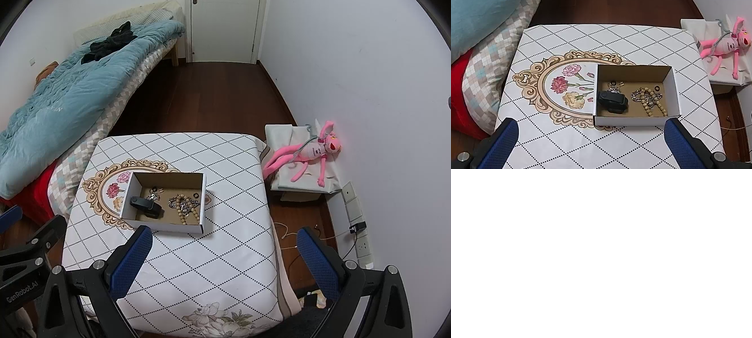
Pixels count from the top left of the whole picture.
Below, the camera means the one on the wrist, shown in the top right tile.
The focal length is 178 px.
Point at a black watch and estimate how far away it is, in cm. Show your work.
Position in the image: (613, 101)
Edges: (596, 98), (627, 106)
Apparent span = sqrt((627 - 596)^2 + (106 - 98)^2) = 32 px
Physical span: about 6.9 cm
Distance = focal length * physical span / apparent span = 178 * 6.9 / 32 = 38.4 cm
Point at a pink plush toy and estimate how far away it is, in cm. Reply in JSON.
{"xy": [730, 44], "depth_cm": 70.2}
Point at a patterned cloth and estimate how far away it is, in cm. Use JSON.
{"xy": [589, 160], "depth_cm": 33.7}
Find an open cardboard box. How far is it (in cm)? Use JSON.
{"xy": [675, 94], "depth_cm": 34.8}
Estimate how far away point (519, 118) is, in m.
0.39
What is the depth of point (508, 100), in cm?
41.7
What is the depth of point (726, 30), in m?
0.76
